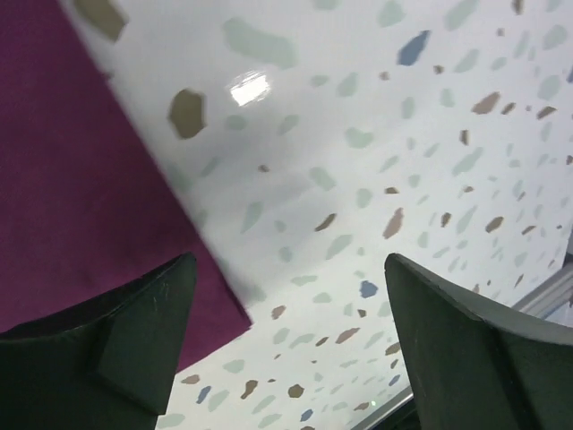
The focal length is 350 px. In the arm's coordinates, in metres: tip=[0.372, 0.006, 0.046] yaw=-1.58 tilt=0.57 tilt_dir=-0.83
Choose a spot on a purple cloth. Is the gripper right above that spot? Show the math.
Purple cloth: at (92, 217)
Going straight down, the gripper lands at: (260, 224)
Gap right in the picture ≈ -0.071 m
Gap up in the picture ≈ 0.022 m
Picture right, in the arm's axes = (cos(yaw), sin(yaw)) = (cos(-1.58), sin(-1.58)) = (-0.009, -1.000)
Picture up, in the arm's axes = (-sin(yaw), cos(yaw)) = (1.000, -0.009)
Move = gap right · picture right + gap up · picture up = -0.071 · (-0.009, -1.000) + 0.022 · (1.000, -0.009) = (0.023, 0.071) m
Goal = tip + move = (0.372, 0.006) + (0.023, 0.071) = (0.395, 0.077) m
Distance to move = √(0.023² + 0.071²) = 0.075 m
Lined up (within 0.02 m)? 0.075 ≥ 0.02, so no
